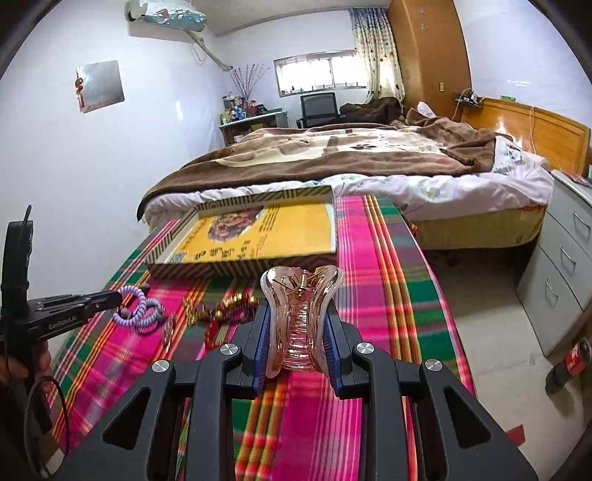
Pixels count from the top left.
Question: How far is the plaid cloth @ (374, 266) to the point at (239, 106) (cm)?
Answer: roughly 299.2 cm

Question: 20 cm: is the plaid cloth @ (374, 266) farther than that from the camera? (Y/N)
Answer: Y

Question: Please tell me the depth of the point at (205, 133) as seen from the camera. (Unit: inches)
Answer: roughly 84.6 in

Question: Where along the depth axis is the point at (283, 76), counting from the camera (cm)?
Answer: roughly 231.8 cm

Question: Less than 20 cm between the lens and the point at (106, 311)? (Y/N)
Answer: N

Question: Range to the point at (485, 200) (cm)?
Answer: roughly 55.8 cm

